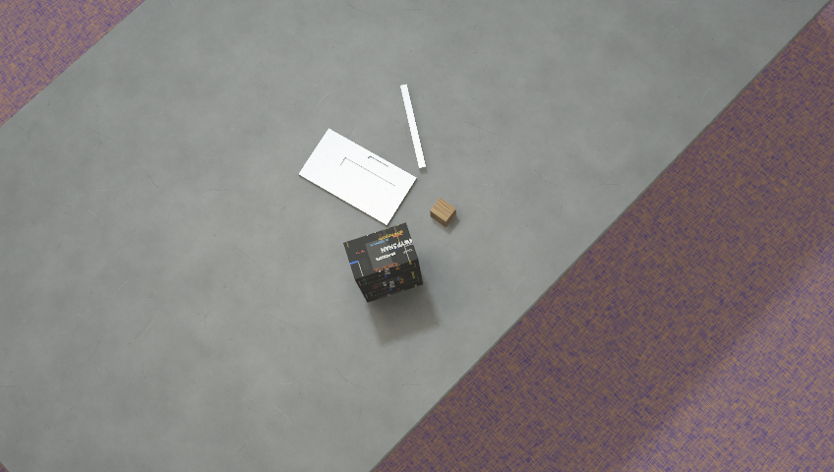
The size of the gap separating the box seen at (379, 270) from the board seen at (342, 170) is 4 cm.
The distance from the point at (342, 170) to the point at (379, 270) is 22 cm.
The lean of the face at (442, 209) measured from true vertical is 89 degrees.
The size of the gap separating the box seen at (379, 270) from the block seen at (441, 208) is 5 cm.
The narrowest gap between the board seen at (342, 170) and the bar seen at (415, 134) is 1 cm.
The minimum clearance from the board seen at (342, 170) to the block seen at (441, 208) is 4 cm.
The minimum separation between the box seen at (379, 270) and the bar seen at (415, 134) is 11 cm.
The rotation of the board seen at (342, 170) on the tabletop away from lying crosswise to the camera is 31 degrees.
